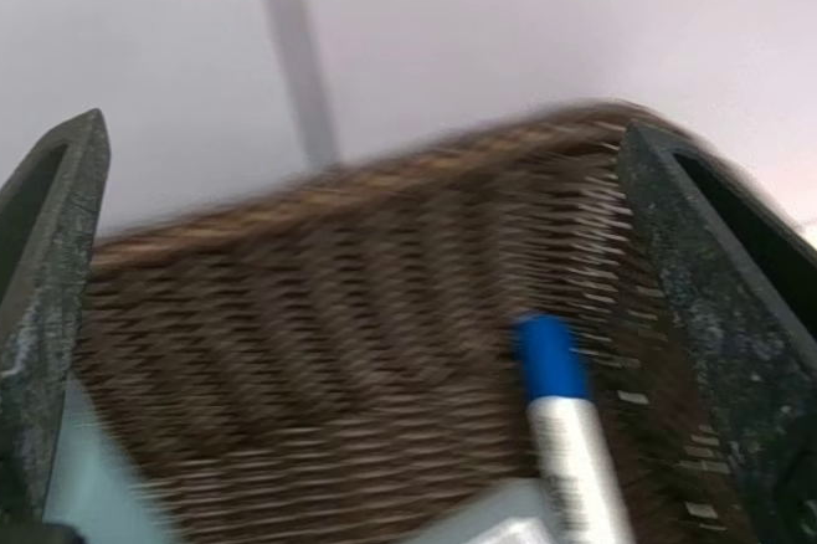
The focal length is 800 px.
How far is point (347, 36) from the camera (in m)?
0.230
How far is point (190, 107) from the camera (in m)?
0.237
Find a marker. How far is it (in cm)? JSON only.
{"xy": [568, 436], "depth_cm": 27.9}
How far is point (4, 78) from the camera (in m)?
0.219
